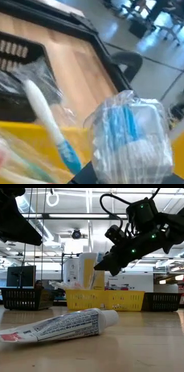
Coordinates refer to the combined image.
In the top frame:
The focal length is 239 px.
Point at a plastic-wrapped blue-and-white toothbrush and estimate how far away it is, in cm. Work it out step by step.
Pixel: (126, 140)
Edges: (93, 151), (171, 153)
Apparent size = sqrt((171 - 93)^2 + (153 - 151)^2) = 78 px
Real size: about 2.4 cm
Depth = focal length * real size / apparent size = 239 * 2.4 / 78 = 7.4 cm
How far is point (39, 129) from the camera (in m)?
0.205
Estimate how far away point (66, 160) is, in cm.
20.5
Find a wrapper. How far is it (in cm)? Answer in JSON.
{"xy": [122, 173], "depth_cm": 7.0}
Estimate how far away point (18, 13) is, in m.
0.441
